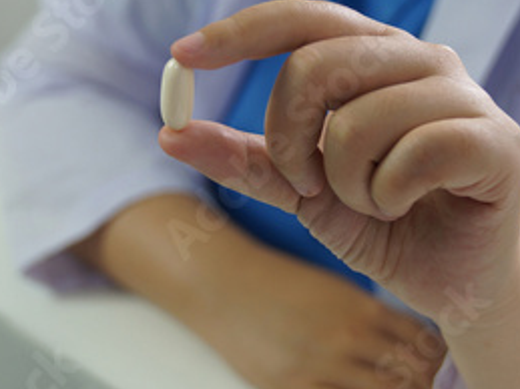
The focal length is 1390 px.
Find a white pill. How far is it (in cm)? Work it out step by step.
Location: (177, 95)
Opposite edges: (173, 59), (177, 129)
Span in pixels = √((177 − 173)² + (129 − 59)²) = 70 px
Real span ≈ 1.8 cm
Distance = focal length × real span ÷ span in pixels = 1390 × 1.8 ÷ 70 = 35.7 cm
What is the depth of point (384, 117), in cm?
34.9
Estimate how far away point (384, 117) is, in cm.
34.9
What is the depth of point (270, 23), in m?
0.35
